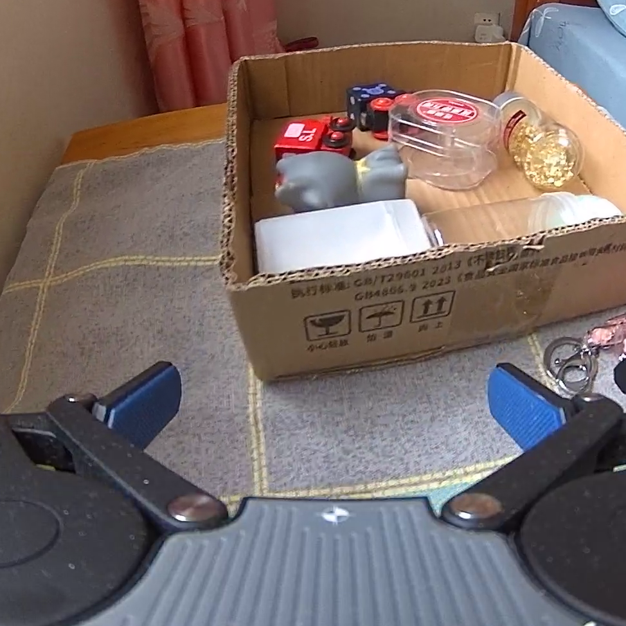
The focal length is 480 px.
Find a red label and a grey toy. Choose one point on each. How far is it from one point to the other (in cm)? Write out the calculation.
Red label: pixel (445, 110), depth ~ 31.9 cm
Grey toy: pixel (313, 180), depth ~ 25.8 cm
Gap in the image plane ~ 10.7 cm
Depth gap = 31.9 - 25.8 = 6.1 cm
Total distance = sqrt(gap in the image plane**2 + depth gap**2) = sqrt(10.7**2 + 6.1**2) = 12.3 cm
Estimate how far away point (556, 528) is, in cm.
5.0
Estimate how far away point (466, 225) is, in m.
0.29
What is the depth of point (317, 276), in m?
0.19
